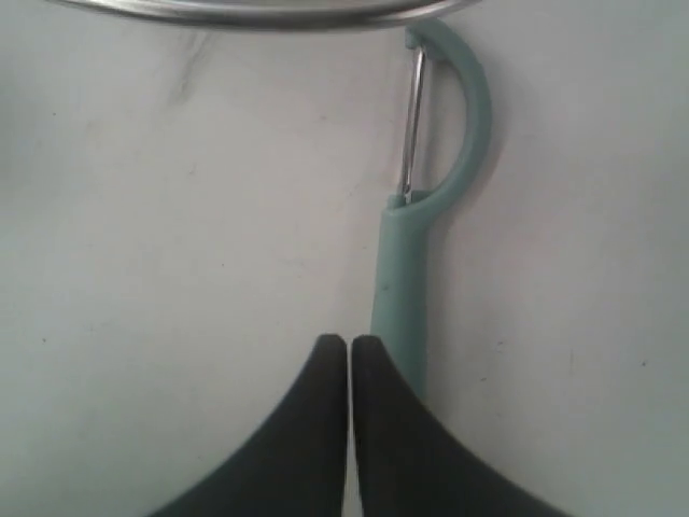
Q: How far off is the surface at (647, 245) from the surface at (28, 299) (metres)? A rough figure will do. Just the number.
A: 0.24
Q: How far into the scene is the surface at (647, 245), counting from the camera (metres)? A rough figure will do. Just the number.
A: 0.19
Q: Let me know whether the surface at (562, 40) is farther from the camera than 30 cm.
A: no
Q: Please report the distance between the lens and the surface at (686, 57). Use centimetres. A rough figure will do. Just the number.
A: 18
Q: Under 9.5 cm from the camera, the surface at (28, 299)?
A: no
